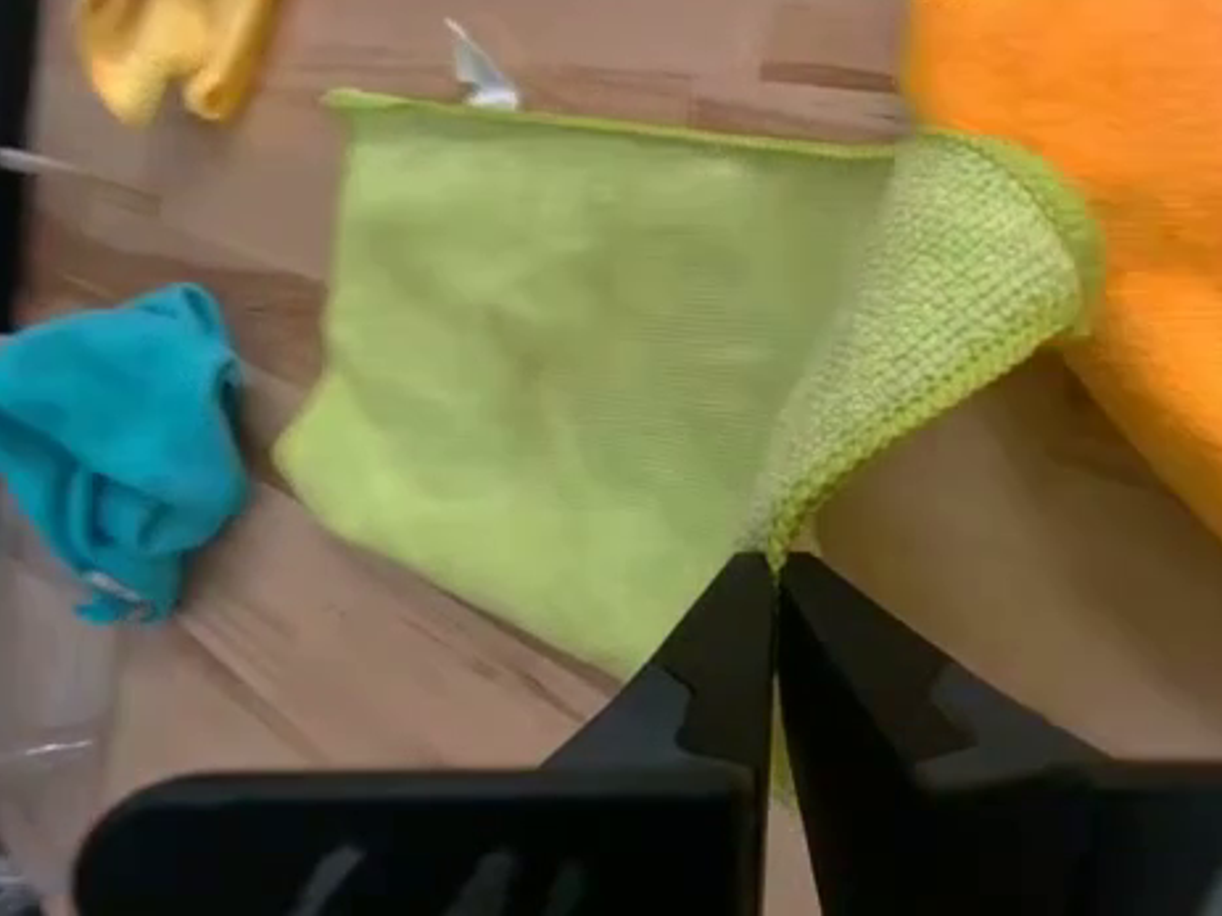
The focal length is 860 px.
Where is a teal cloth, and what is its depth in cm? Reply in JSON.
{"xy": [93, 402], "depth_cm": 33.0}
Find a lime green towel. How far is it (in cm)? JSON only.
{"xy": [658, 312], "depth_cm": 23.5}
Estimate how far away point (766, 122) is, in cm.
22.0
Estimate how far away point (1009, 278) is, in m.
0.127
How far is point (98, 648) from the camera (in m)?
0.444
